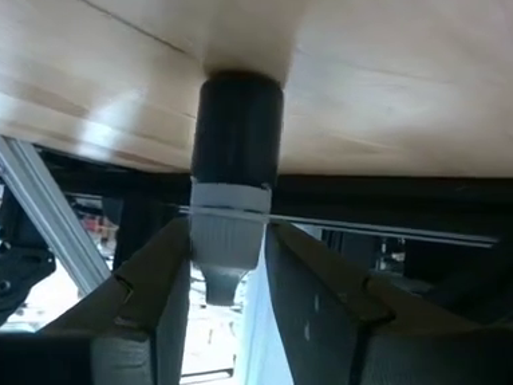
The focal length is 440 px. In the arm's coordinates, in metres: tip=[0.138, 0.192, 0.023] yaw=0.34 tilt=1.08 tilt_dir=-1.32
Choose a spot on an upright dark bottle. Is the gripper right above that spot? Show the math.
Upright dark bottle: pixel (236, 130)
Going straight down, the gripper lands at: (258, 106)
Offset right in the picture ≈ -0.006 m
Offset up in the picture ≈ 0.016 m, ignoring height (the point only appears below the landing spot because of the viewpoint)
Picture right, in the arm's axes = (cos(yaw), sin(yaw)) = (cos(0.34), sin(0.34)) = (0.943, 0.333)
Picture up, in the arm's axes = (-sin(yaw), cos(yaw)) = (-0.333, 0.943)
Move = offset right · picture right + offset up · picture up = -0.006 · (0.943, 0.333) + 0.016 · (-0.333, 0.943) = (-0.011, 0.013) m
Goal = tip + move = (0.138, 0.192) + (-0.011, 0.013) = (0.127, 0.205) m
Length of the move = √((-0.011)² + 0.013²) = 0.017 m
Lined up (within 0.02 m)? 0.017 < 0.02, so yes
